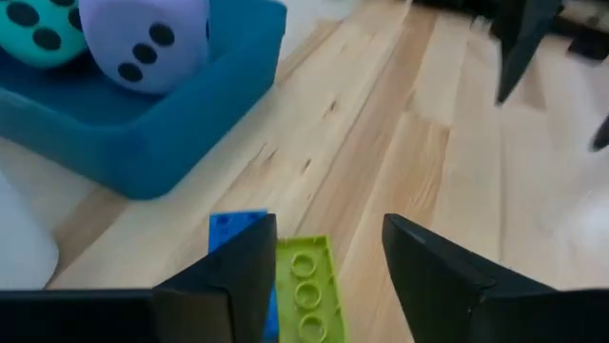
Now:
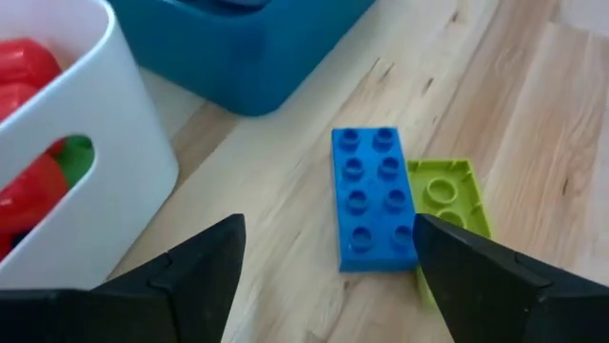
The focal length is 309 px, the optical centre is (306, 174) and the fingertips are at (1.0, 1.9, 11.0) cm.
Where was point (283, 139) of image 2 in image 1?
[170, 221]
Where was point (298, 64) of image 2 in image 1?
[185, 153]
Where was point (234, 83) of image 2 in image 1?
[120, 173]
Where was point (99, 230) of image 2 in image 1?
out of view
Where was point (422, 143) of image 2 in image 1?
[297, 218]
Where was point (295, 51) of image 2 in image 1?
[179, 144]
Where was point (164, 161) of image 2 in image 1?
[39, 253]
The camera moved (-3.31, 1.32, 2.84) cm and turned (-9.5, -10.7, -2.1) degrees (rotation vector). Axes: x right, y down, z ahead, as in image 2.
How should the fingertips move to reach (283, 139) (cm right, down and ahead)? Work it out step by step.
Same point in image 1: (170, 221)
Lens distortion: small
With the camera's turn undone = (170, 221) rotated by (9.5, 10.7, 2.1) degrees = (235, 164)
Shift in x = 235 - 283 = -48 px
Pixels from centre = 235 - 306 = -71 px
Depth = (focal length * move right - pixels from centre * move ahead) / shift = (309 * (-3.31) - (-71) * 2.84) / (-48) = (-1022.79 - (-201.64)) / (-48) = -821.15 / (-48) = 17.1 cm
Right of the camera = (x - centre x) * depth / focal length = (283 - 306) * 17.1 / 309 = -1.3 cm
Down from the camera = (y - centre y) * depth / focal length = (139 - 174) * 17.1 / 309 = -1.9 cm
Offset = (right, down, depth) - fingertips = (-1.3, -1.9, 17.1) - (1.0, 1.9, 11.0) = (-2.3, -3.8, 6.1) cm
Between the fingers? no
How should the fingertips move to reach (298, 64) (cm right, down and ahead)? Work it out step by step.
Same point in image 1: (185, 153)
Lens distortion: small
With the camera's turn undone = (185, 153) rotated by (9.5, 10.7, 2.1) degrees = (247, 100)
Shift in x = 247 - 298 = -51 px
Pixels from centre = 247 - 306 = -59 px
Depth = (focal length * move right - pixels from centre * move ahead) / shift = (309 * (-3.31) - (-59) * 2.84) / (-51) = (-1022.79 - (-167.56)) / (-51) = -855.23 / (-51) = 16.8 cm
Right of the camera = (x - centre x) * depth / focal length = (298 - 306) * 16.8 / 309 = -0.4 cm
Down from the camera = (y - centre y) * depth / focal length = (64 - 174) * 16.8 / 309 = -6.0 cm
Offset = (right, down, depth) - fingertips = (-0.4, -6.0, 16.8) - (1.0, 1.9, 11.0) = (-1.4, -7.9, 5.8) cm
Between the fingers? no
